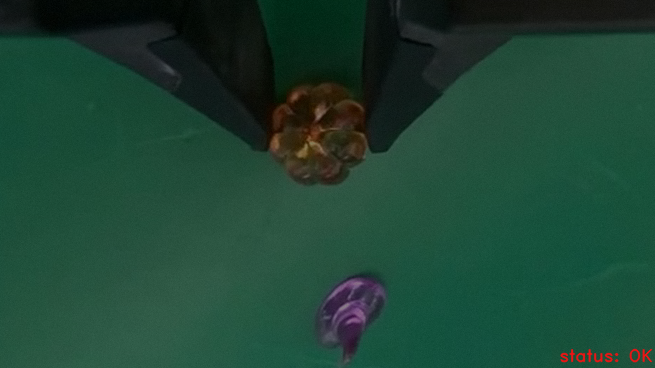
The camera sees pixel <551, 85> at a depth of 101 mm.
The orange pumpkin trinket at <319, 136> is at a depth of 98 mm.
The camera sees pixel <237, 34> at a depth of 82 mm.
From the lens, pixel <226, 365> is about 123 mm away.
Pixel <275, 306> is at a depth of 118 mm.
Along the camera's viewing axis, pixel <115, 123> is 106 mm out.
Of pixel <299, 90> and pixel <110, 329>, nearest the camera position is pixel <299, 90>.
